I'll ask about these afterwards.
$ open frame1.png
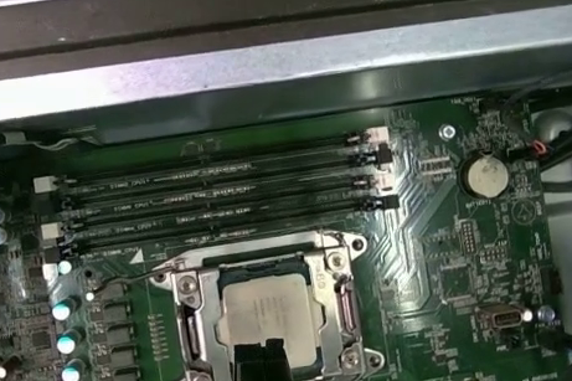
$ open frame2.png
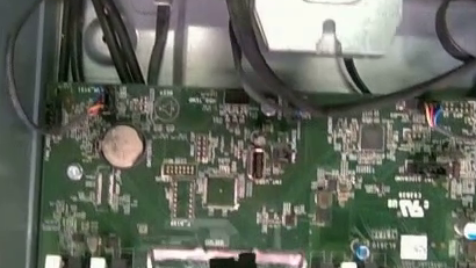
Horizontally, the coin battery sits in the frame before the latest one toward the right.
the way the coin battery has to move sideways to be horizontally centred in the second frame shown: right.
